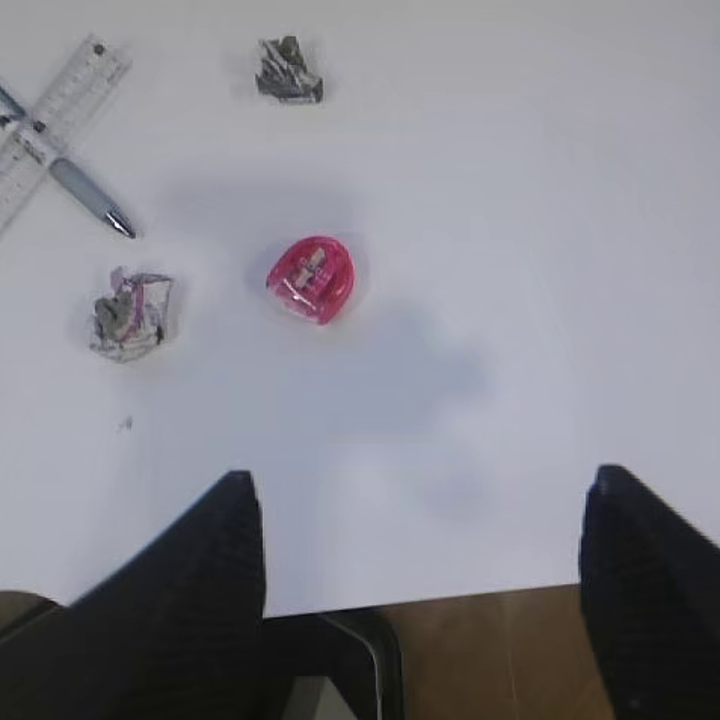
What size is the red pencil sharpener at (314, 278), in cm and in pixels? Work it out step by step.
True size ≈ 4.0 cm
Endpoints: (286, 308), (344, 249)
Size in the image = √((344 − 286)² + (308 − 249)²) = 83 px
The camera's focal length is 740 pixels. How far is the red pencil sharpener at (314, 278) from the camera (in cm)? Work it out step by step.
Depth = focal length × true size / size in the image = 740 × 4.0 / 83 = 35.7 cm
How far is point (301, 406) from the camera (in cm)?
36.3
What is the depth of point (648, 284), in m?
0.376
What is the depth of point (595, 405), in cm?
36.4
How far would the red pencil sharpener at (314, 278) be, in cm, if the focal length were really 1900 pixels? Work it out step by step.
Depth = focal length × true size / size in the image = 1900 × 4.0 / 83 = 91.6 cm
